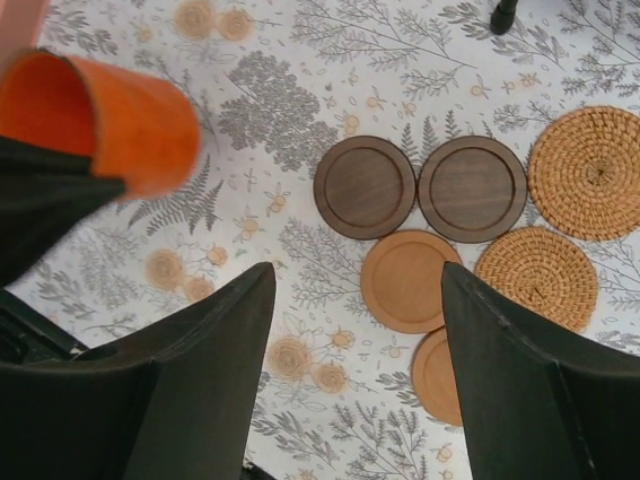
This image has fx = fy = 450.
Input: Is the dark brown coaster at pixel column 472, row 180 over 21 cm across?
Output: nope
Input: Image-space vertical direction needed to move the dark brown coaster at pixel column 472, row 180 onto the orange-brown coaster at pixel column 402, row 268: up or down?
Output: down
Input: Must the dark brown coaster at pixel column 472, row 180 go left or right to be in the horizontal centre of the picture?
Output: left
